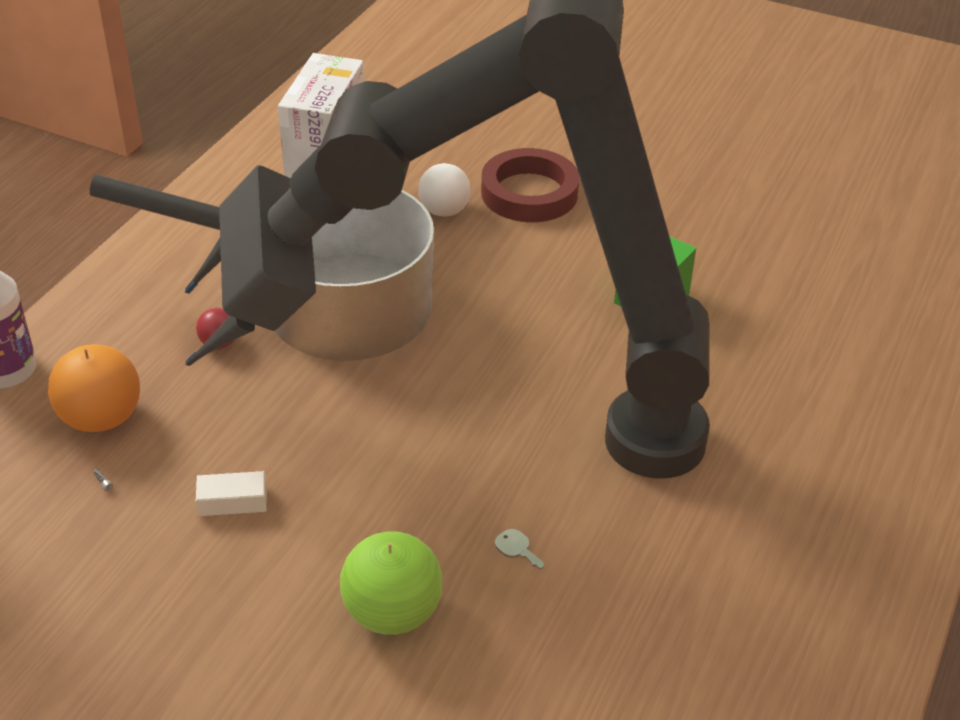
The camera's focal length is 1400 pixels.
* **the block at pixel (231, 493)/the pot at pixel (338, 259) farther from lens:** The pot
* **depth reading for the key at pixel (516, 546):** 118 centimetres
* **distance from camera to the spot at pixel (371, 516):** 120 centimetres
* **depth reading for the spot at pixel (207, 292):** 142 centimetres
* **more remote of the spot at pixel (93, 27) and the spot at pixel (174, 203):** The spot at pixel (93, 27)
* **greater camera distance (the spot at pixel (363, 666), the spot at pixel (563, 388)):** The spot at pixel (563, 388)
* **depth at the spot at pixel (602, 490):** 123 centimetres
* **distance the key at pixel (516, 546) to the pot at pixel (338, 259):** 42 centimetres
